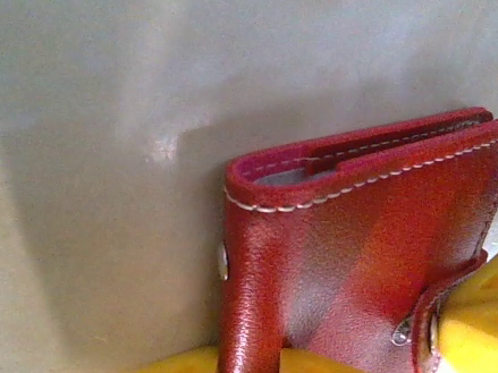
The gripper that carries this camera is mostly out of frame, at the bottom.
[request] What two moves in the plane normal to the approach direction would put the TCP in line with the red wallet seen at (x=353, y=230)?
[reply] 0.7 inches to the right; 1.3 inches up
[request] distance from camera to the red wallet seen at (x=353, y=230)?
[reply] 3.0 inches
